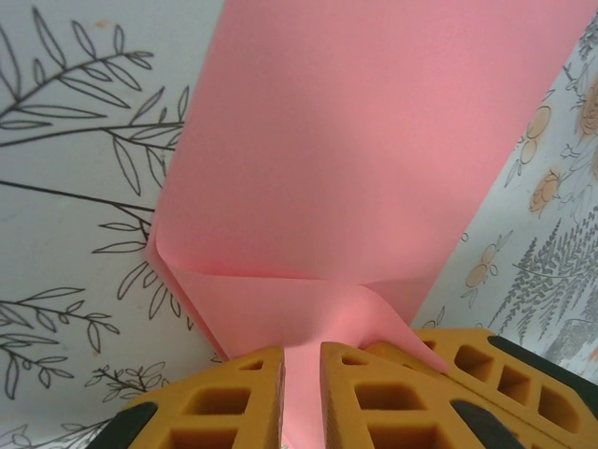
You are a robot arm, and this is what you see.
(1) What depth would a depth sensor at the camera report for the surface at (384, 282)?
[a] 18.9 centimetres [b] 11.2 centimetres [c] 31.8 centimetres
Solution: [b]
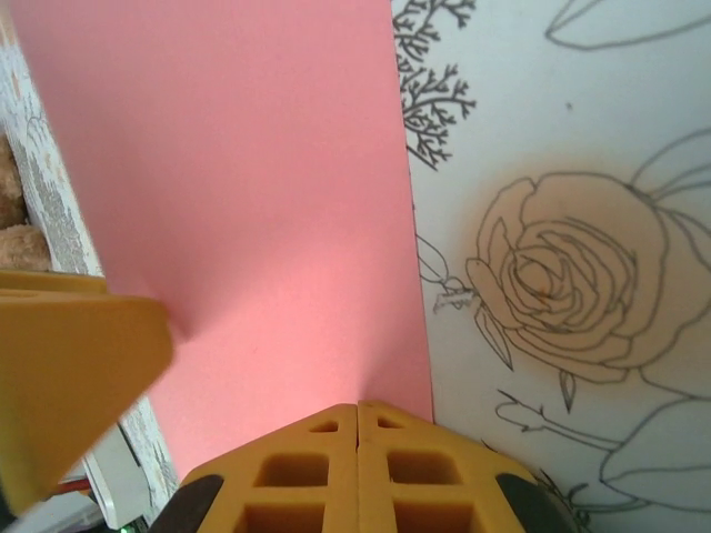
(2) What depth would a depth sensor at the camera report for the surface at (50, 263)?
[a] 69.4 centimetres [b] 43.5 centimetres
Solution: [b]
